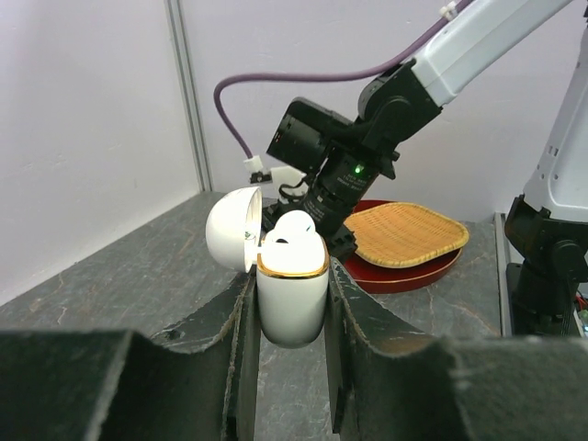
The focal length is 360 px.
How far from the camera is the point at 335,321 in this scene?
0.316 feet

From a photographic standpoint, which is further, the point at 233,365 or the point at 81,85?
the point at 81,85

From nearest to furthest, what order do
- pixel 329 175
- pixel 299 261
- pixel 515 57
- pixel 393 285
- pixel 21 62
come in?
pixel 299 261 < pixel 329 175 < pixel 393 285 < pixel 21 62 < pixel 515 57

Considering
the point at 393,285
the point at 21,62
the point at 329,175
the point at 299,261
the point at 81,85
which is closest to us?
the point at 299,261

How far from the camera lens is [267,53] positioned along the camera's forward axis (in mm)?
793

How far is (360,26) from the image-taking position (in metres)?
0.695

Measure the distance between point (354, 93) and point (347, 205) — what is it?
17.44 inches

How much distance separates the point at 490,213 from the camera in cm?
74.4

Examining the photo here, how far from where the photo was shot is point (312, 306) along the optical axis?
105 mm

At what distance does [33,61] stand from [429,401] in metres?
0.768

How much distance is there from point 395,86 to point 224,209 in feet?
0.913

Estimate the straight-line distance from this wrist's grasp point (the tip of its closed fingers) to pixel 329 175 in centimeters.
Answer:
24.2

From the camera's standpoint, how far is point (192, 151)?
96.3cm

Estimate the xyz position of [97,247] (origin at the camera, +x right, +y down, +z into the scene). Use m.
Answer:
(-0.411, 0.053, 0.730)

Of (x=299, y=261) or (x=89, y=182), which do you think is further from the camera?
(x=89, y=182)

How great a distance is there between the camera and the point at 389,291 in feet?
1.727

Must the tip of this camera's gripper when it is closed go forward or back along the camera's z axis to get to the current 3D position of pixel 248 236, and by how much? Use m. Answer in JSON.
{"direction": "back", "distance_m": 0.032}

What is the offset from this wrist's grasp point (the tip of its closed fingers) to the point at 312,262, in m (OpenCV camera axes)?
(0.006, -0.007, -0.042)

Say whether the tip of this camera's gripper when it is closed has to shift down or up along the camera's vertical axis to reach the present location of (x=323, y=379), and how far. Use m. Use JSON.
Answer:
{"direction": "down", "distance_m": 0.157}

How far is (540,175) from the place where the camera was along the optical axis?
0.399 m

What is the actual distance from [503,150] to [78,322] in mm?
783

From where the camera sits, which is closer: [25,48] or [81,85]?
[25,48]

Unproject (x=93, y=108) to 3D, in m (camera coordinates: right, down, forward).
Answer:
(-0.401, -0.220, 0.695)

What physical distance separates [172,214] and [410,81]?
0.662m

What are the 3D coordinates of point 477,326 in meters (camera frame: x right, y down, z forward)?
(0.228, 0.134, 0.458)

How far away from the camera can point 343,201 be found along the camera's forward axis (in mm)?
387

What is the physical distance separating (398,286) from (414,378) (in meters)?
0.501
